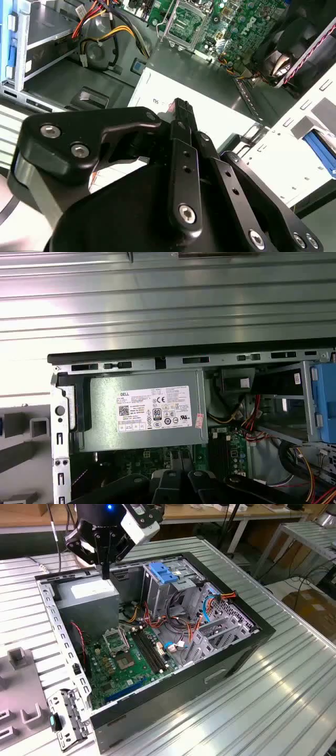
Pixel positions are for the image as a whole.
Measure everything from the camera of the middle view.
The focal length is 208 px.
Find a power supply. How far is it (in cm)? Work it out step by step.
Pixel: (144, 410)
Endpoints: (91, 414), (205, 406)
Size in the image = √((205 − 91)² + (414 − 406)²) = 114 px
Physical size ≈ 11.9 cm
Distance from the camera = focal length × physical size ÷ size in the image = 208 × 11.9 ÷ 114 = 21.7 cm
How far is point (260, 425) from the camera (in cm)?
32.0
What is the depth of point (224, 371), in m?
0.222
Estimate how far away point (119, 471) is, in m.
0.347
